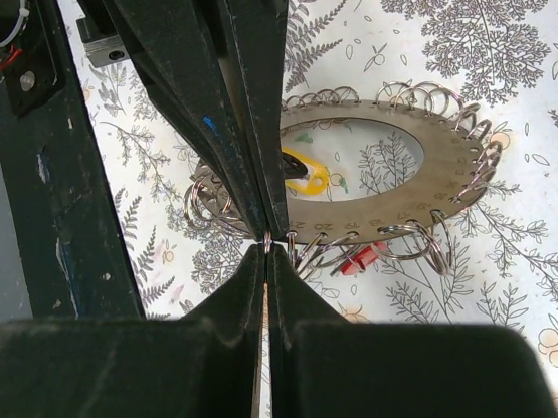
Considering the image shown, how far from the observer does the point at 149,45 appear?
99 millimetres

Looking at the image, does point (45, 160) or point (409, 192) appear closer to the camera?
point (409, 192)

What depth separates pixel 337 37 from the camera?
10.21 inches

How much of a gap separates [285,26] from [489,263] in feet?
0.571

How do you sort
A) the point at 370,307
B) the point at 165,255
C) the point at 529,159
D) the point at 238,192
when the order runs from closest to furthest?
1. the point at 238,192
2. the point at 529,159
3. the point at 370,307
4. the point at 165,255

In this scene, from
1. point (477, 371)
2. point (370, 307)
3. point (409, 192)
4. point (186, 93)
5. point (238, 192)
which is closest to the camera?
point (477, 371)

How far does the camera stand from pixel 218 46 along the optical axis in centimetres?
10.9

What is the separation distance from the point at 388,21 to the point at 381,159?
0.288ft

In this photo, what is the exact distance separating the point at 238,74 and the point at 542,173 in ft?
0.590

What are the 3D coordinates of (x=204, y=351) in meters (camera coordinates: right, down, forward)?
(-0.006, 0.012, 0.034)

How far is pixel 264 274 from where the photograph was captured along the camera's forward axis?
0.111 metres

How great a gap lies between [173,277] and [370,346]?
28.0 centimetres

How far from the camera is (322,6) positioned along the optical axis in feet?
0.870

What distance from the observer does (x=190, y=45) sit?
0.335ft

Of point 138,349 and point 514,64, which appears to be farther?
point 514,64

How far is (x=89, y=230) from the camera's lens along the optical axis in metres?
0.336

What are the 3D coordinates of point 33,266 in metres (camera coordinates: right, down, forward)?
(-0.228, 0.054, 0.360)

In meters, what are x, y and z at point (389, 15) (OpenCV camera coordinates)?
(0.070, -0.122, 0.247)

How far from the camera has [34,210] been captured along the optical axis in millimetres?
366

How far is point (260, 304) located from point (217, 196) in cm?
10.4

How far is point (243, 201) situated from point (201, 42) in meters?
0.051

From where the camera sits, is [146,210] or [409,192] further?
[146,210]

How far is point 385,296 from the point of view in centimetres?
23.5
